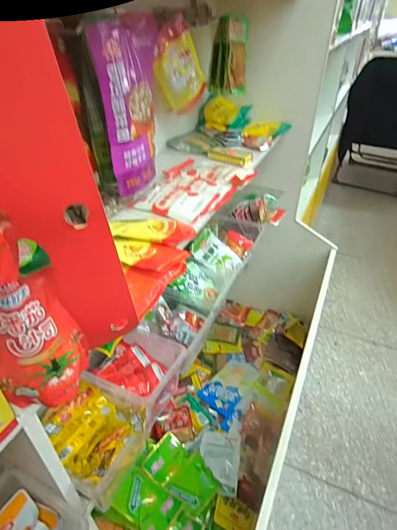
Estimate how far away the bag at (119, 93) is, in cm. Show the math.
Endpoints: (117, 17), (150, 183)
Actual size ≈ 33.1 cm
Size in pixels = √((150 − 117)² + (183 − 17)²) = 169 px
Focal length ≈ 340 px
Distance from the camera = focal length × actual size ÷ size in pixels = 340 × 33.1 ÷ 169 = 66.6 cm
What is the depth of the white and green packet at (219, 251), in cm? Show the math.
Endpoints: (195, 238), (232, 272)
Actual size ≈ 14.7 cm
Size in pixels = √((232 − 195)² + (272 − 238)²) = 50 px
Distance from the camera = focal length × actual size ÷ size in pixels = 340 × 14.7 ÷ 50 = 100.0 cm
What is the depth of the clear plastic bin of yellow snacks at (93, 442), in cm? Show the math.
Endpoints: (137, 402), (82, 495)
Actual size ≈ 19.2 cm
Size in pixels = √((137 − 82)² + (495 − 402)²) = 108 px
Distance from the camera = focal length × actual size ÷ size in pixels = 340 × 19.2 ÷ 108 = 60.4 cm
